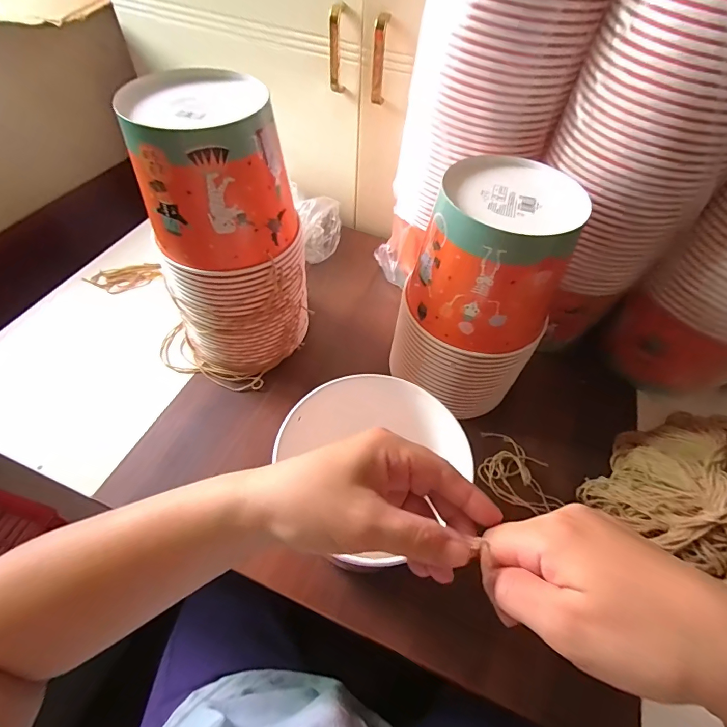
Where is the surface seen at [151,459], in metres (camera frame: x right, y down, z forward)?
(-0.246, 0.111, 0.465)

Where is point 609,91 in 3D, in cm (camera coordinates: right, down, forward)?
(21.3, -23.6, 34.7)

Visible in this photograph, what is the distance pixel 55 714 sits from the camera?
2.737 ft

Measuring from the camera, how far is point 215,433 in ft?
1.636

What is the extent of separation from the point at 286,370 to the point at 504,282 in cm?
31.7

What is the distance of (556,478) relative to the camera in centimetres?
47.1

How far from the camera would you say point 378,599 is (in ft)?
1.279

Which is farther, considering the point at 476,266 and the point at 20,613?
the point at 476,266

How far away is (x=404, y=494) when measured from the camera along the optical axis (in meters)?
0.248

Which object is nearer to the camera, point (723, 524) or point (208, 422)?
point (723, 524)

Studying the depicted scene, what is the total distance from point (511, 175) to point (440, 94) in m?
0.117

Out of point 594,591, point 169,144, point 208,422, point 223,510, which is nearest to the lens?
point 594,591

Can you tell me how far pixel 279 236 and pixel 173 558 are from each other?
317 mm

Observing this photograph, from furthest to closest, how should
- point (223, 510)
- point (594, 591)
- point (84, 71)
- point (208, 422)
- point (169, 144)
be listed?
point (84, 71) → point (208, 422) → point (169, 144) → point (223, 510) → point (594, 591)

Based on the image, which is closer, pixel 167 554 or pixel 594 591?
pixel 594 591

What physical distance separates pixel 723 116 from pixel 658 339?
271mm

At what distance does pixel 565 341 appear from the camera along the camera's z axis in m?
0.554

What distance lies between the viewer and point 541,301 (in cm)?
37.8

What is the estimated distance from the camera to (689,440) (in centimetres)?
43.0

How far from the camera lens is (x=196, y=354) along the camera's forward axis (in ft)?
1.816

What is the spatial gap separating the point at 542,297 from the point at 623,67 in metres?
0.194

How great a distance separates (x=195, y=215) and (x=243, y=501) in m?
0.284

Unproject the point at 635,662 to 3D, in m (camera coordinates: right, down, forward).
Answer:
(0.104, 0.114, 0.153)
